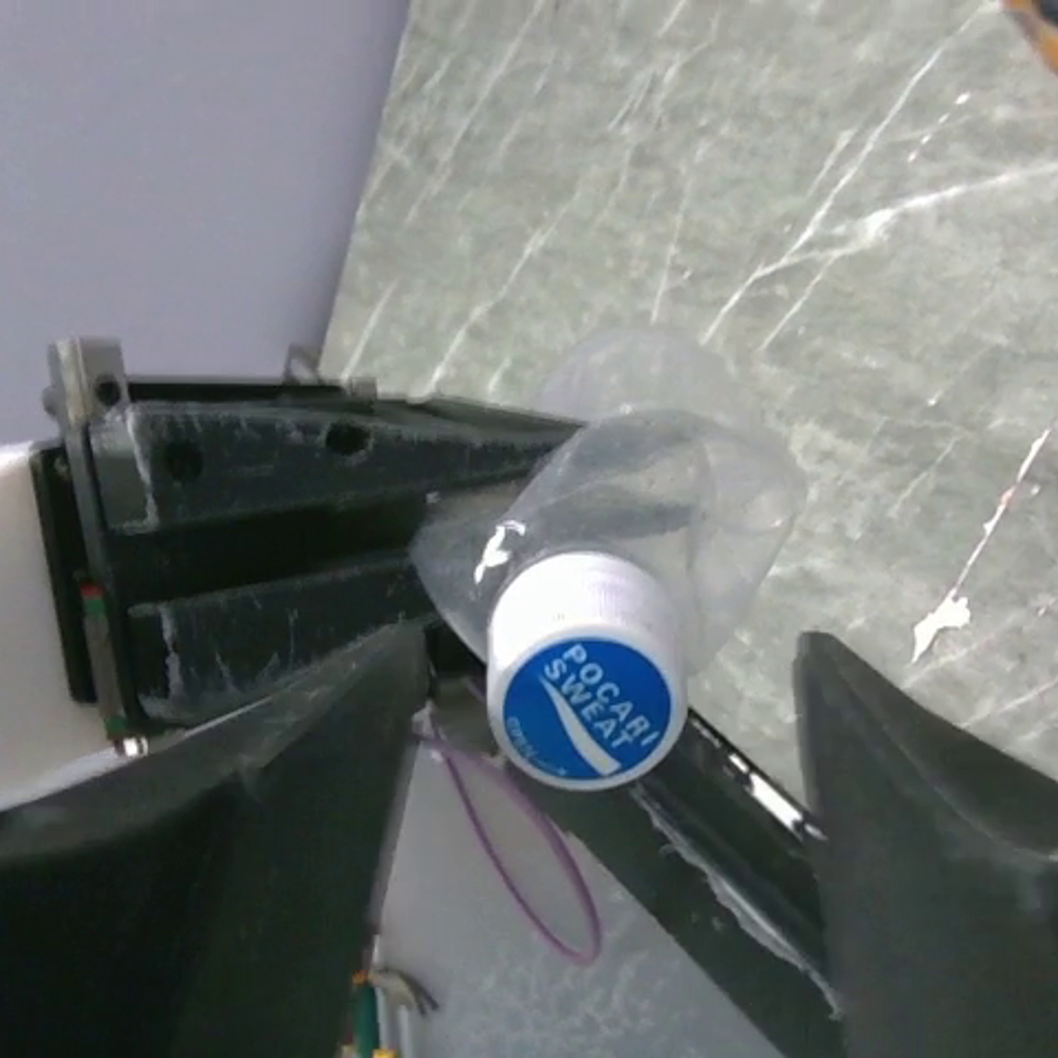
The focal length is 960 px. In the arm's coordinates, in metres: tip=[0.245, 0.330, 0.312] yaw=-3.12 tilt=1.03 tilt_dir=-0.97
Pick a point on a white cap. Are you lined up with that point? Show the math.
White cap: at (583, 618)
Going straight down, the gripper lands at: (606, 644)
Error right in the image ≈ 0.007 m (measured parallel to the ground, though from here the point appears left of the landing spot)
Error up in the image ≈ 0.007 m
Image right, in the arm's axes = (cos(yaw), sin(yaw)) = (cos(-3.12), sin(-3.12)) = (-1.000, -0.022)
Image up, in the arm's axes = (-sin(yaw), cos(yaw)) = (0.022, -1.000)
Move = error right × image right + error up × image up = 0.007 × (-1.000, -0.022) + 0.007 × (0.022, -1.000) = (-0.007, -0.007) m
Target = tip + move = (0.245, 0.330) + (-0.007, -0.007) = (0.238, 0.323) m
Length of the move = √((-0.007)² + (-0.007)²) = 0.010 m
Lined up (within 0.02 m)? 0.010 < 0.02, so yes
